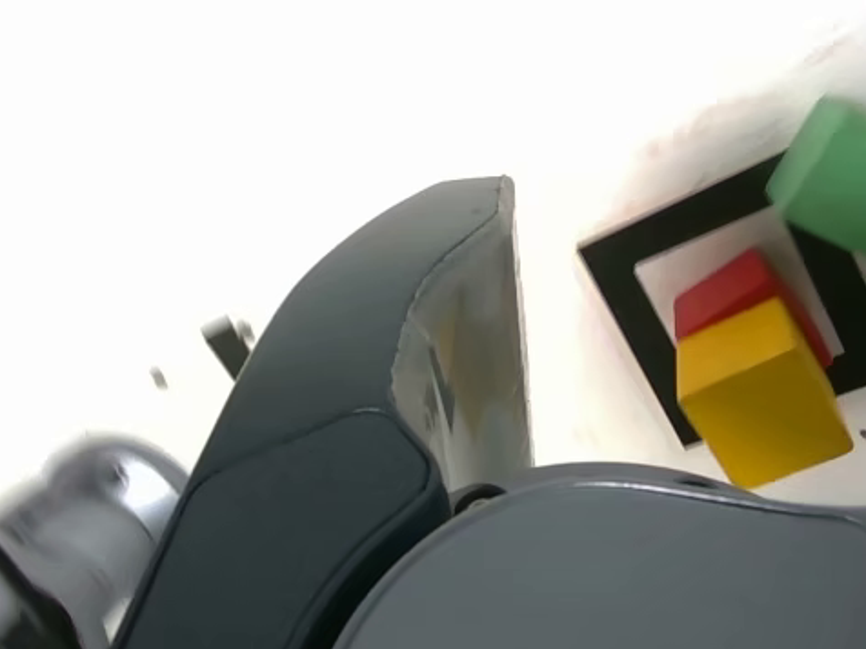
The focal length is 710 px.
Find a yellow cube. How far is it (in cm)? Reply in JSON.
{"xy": [757, 399], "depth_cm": 23.0}
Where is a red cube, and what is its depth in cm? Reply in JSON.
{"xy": [745, 280], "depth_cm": 26.5}
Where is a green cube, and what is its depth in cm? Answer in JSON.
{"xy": [859, 184], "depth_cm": 23.1}
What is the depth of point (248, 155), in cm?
31.9
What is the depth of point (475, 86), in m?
0.287
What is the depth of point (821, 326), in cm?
29.0
